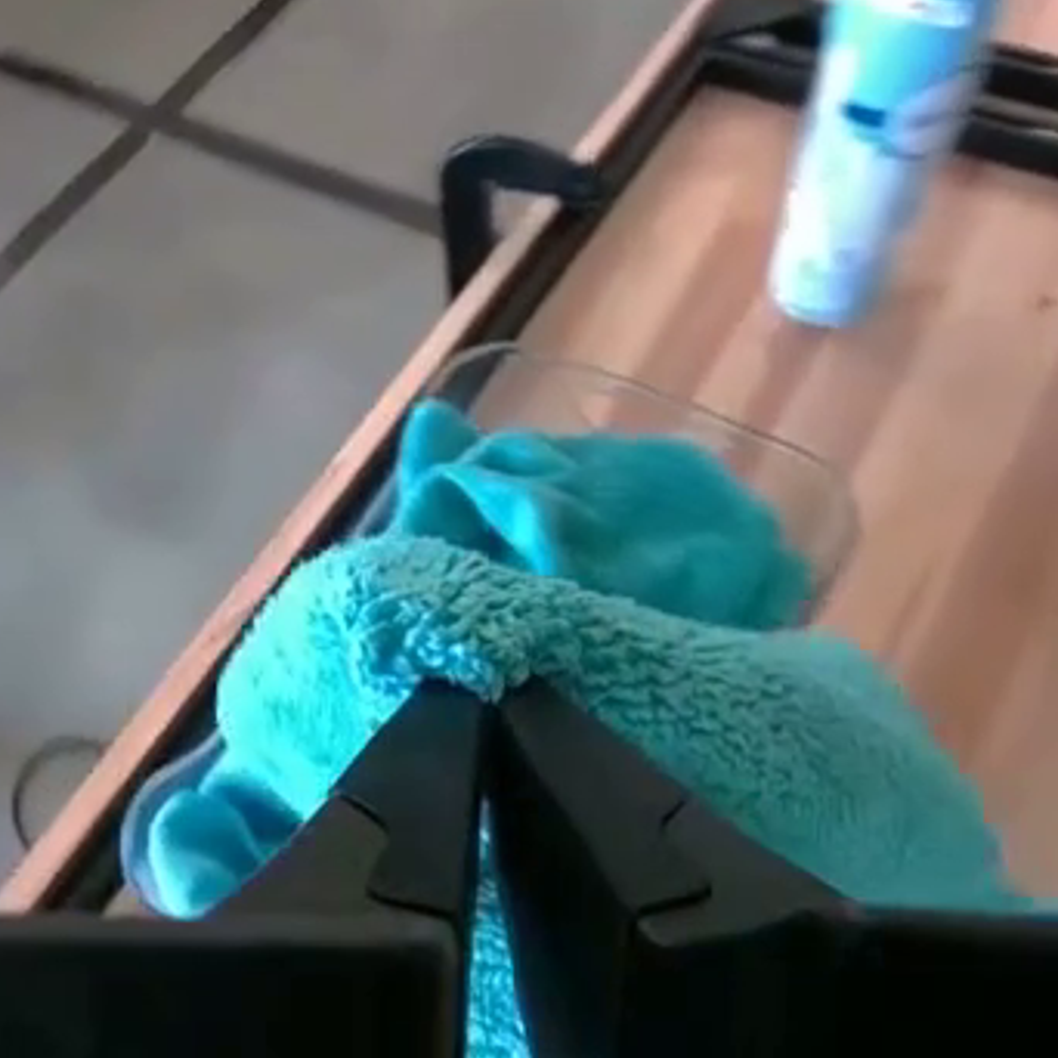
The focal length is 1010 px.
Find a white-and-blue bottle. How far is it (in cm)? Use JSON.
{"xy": [901, 60], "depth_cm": 39.5}
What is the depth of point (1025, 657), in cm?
42.1
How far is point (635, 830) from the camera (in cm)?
6.9
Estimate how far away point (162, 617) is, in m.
1.450
